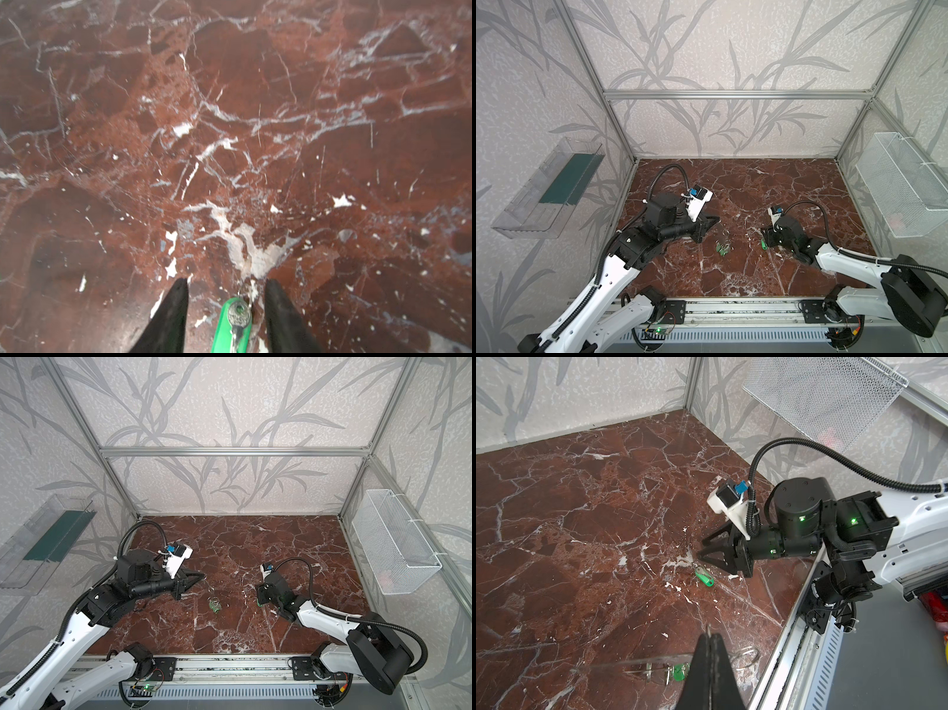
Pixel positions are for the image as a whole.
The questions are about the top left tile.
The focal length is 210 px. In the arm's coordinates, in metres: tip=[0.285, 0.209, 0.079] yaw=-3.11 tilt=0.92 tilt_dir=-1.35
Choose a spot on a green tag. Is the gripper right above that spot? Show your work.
Green tag: at (223, 335)
Where the gripper would land: (243, 281)
Error right in the image ≈ -0.016 m
Error up in the image ≈ -0.032 m
Image right, in the arm's axes = (cos(yaw), sin(yaw)) = (cos(-3.11), sin(-3.11)) = (-1.000, -0.032)
Image up, in the arm's axes = (-sin(yaw), cos(yaw)) = (0.032, -1.000)
Move = error right × image right + error up × image up = -0.016 × (-1.000, -0.032) + (-0.032) × (0.032, -1.000) = (0.015, 0.033) m
New position = tip + move = (0.285, 0.209) + (0.015, 0.033) = (0.300, 0.242) m
Distance to move = √(0.015² + 0.033²) = 0.036 m
Lined up (within 0.02 m)? 0.036 ≥ 0.02, so no
